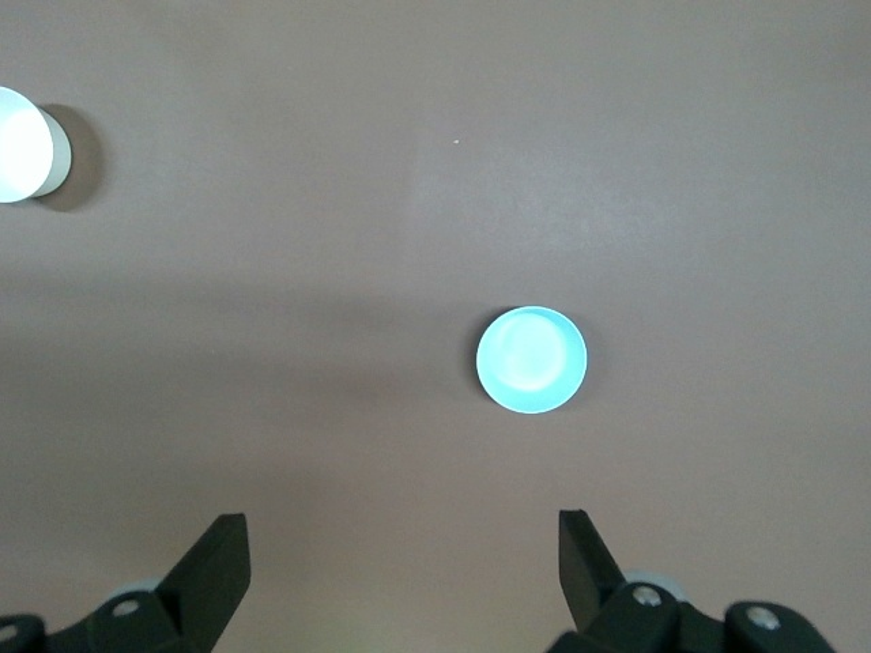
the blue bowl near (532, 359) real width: 4.8 inches
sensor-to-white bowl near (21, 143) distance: 22.5 inches
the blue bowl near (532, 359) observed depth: 23.7 inches
